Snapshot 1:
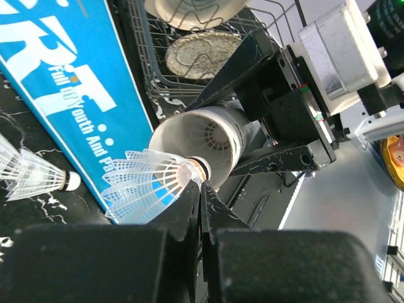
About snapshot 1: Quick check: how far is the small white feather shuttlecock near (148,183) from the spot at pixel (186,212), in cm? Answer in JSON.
{"value_cm": 8.4}
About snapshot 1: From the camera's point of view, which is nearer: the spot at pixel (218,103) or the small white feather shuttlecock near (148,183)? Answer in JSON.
{"value": "small white feather shuttlecock near (148,183)"}
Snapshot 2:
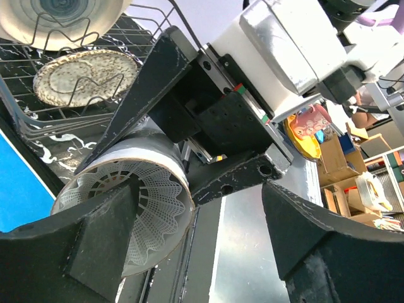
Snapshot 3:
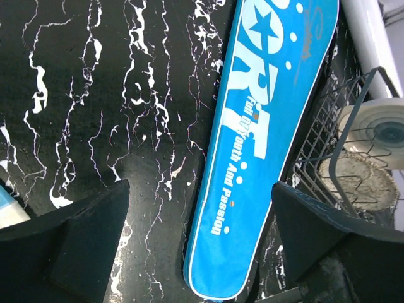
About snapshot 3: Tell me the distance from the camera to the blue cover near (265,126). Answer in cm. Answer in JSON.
{"value_cm": 41.9}
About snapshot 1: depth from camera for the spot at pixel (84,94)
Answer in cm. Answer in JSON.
{"value_cm": 37.8}
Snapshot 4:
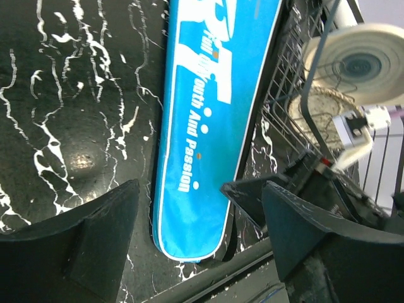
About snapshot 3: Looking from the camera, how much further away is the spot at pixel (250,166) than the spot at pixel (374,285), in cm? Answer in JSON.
{"value_cm": 33.2}
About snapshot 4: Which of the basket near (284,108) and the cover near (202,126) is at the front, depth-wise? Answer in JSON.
{"value": "cover"}
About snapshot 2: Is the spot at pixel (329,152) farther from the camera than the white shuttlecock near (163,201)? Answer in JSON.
{"value": true}
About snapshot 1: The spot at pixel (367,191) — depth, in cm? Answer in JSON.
{"value_cm": 73.5}
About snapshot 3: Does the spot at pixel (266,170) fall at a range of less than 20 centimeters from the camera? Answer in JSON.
{"value": false}
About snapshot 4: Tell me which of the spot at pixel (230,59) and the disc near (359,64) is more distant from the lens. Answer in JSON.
{"value": "disc near (359,64)"}
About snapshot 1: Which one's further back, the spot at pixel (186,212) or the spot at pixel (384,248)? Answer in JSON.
{"value": "spot at pixel (384,248)"}
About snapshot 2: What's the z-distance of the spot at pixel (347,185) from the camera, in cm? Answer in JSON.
{"value_cm": 262.3}
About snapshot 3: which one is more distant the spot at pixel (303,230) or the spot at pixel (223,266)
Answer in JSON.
{"value": "spot at pixel (223,266)"}
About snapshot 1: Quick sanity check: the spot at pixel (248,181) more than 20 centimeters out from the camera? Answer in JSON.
{"value": true}
